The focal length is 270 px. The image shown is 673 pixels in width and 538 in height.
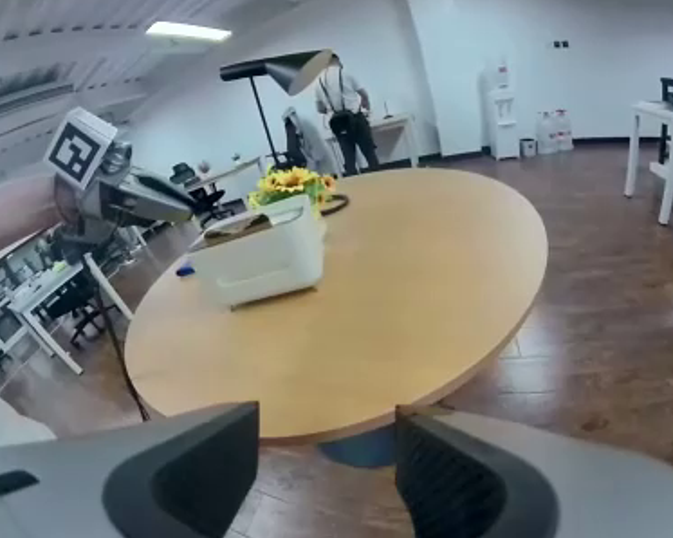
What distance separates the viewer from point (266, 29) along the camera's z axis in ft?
9.786

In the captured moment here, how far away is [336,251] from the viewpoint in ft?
1.605

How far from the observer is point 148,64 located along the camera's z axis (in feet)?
10.273

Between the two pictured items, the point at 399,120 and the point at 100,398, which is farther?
the point at 399,120

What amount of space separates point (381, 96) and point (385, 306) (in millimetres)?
3749

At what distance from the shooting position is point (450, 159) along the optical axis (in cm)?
341.3

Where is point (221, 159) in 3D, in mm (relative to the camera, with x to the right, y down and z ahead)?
(-1859, -1778, 4034)

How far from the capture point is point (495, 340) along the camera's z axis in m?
0.246

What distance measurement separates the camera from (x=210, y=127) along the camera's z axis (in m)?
3.797

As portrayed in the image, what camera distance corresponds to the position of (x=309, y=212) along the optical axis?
0.409 metres

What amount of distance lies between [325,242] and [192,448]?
1.597ft

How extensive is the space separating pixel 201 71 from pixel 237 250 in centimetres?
467.0

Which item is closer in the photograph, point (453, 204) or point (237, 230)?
point (237, 230)

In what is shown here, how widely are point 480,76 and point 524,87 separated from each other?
55.0 cm

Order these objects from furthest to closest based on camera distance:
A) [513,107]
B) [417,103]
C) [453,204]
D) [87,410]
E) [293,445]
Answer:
[417,103]
[513,107]
[87,410]
[453,204]
[293,445]

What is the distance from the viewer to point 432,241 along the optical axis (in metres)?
0.431

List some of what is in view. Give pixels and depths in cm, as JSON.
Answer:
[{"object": "box", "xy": [260, 257], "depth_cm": 37.3}]

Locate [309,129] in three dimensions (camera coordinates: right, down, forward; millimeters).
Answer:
(-374, -1981, 3600)
